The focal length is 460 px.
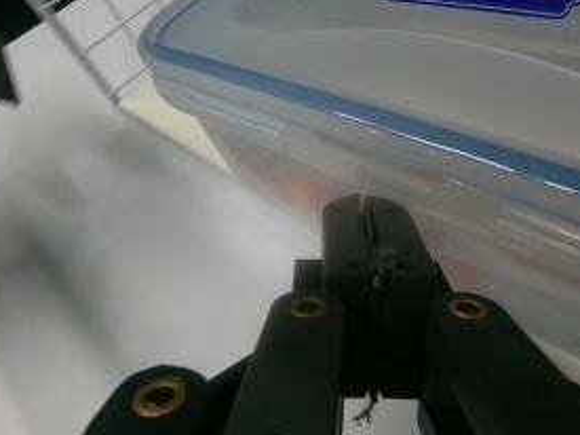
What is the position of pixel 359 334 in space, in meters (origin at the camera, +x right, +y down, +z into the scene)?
(0.012, 0.020, 0.079)

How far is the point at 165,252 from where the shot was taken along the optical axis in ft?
0.660

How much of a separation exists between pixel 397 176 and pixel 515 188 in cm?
2.4

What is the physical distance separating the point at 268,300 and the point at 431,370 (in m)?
0.101

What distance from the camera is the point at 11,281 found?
221 mm

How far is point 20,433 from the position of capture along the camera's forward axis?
170mm

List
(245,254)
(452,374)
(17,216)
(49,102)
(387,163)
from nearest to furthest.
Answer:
(452,374)
(387,163)
(245,254)
(17,216)
(49,102)

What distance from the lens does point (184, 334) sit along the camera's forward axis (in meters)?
0.173

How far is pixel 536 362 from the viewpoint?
0.058m

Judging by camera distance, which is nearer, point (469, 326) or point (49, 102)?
point (469, 326)

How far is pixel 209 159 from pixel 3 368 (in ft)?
0.400

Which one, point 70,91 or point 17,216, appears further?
point 70,91

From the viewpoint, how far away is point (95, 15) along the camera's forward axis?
0.392m

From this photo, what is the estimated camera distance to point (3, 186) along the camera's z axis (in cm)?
27.5

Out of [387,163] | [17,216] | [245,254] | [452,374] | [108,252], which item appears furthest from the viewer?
[17,216]

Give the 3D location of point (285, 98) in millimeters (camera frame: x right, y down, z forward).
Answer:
(-1, -25, 96)

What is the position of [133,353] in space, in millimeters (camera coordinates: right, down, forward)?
(-58, 51, 175)

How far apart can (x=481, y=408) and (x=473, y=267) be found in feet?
0.171

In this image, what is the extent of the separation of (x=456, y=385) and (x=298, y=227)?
0.127 metres

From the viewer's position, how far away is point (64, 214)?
0.240 m

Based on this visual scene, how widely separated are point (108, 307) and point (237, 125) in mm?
109

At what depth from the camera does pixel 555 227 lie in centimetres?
7.3

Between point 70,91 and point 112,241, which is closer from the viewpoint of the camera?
point 112,241
